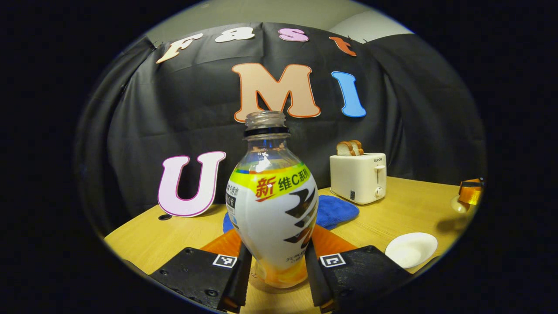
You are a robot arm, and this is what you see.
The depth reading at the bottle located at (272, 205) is 68 mm.
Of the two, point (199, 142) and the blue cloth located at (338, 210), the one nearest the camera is the blue cloth located at (338, 210).
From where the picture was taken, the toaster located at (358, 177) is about 339 mm away.
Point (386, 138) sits 608 mm from the camera.
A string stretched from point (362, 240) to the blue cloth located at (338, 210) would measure 101 mm.
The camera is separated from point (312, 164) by 561 mm.
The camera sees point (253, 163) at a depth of 77 mm.
